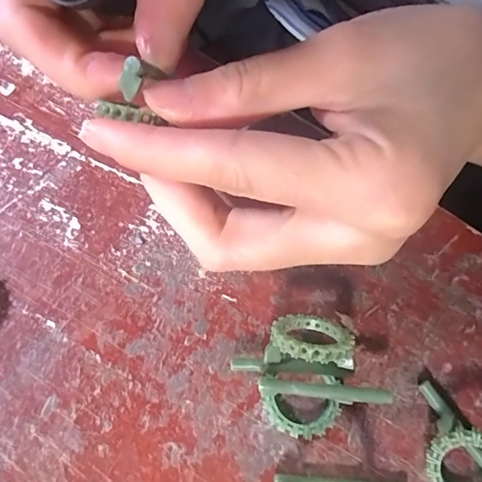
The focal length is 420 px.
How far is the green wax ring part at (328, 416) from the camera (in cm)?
13.6
